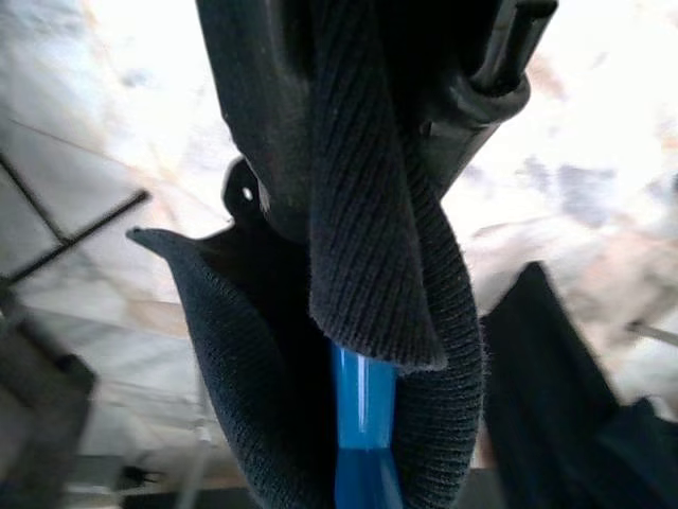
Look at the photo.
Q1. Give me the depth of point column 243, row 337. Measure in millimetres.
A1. around 96 millimetres

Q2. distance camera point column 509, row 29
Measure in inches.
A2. around 2.4 inches

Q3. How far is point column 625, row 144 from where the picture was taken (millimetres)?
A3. around 827 millimetres

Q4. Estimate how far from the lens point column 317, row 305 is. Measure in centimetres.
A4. around 6.1 centimetres

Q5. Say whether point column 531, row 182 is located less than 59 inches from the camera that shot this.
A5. yes

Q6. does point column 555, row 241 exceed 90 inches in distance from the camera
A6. no

